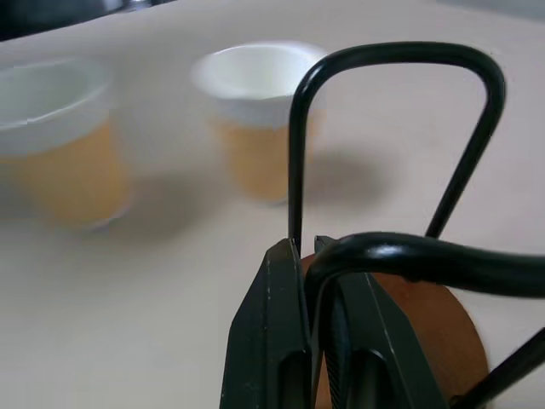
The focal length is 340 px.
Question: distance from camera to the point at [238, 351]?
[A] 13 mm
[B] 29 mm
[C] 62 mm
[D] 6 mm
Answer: [C] 62 mm

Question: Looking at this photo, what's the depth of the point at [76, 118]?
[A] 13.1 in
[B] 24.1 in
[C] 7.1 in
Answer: [C] 7.1 in

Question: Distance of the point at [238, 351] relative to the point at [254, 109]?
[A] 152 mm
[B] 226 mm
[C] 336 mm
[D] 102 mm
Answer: [A] 152 mm

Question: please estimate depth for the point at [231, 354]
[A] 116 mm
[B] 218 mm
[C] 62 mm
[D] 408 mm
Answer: [C] 62 mm

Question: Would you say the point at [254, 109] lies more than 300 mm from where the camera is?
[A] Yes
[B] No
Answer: [B] No

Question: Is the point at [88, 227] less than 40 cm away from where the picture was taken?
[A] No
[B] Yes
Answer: [B] Yes

